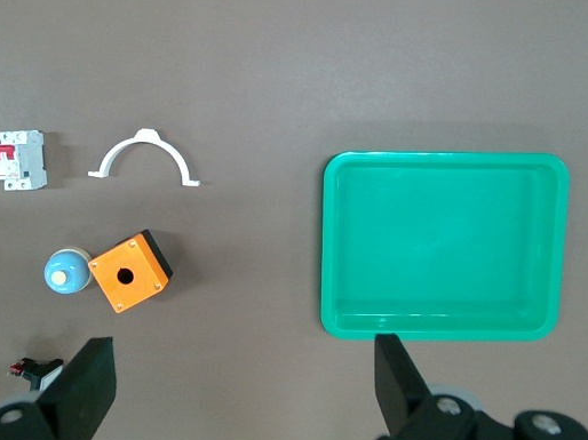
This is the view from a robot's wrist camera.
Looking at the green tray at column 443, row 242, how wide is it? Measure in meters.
0.326 meters.

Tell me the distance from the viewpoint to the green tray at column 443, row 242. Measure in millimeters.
629 millimeters.

